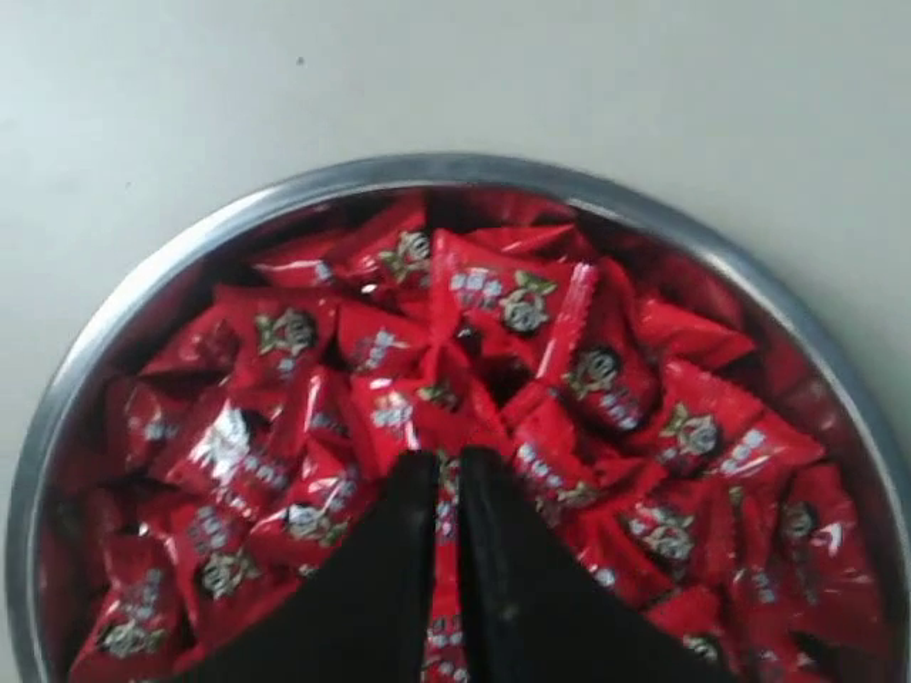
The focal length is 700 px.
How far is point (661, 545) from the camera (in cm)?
18.6
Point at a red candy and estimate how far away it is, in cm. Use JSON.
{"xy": [134, 643], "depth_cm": 19.5}
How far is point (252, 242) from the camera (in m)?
0.185
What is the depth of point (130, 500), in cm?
20.5
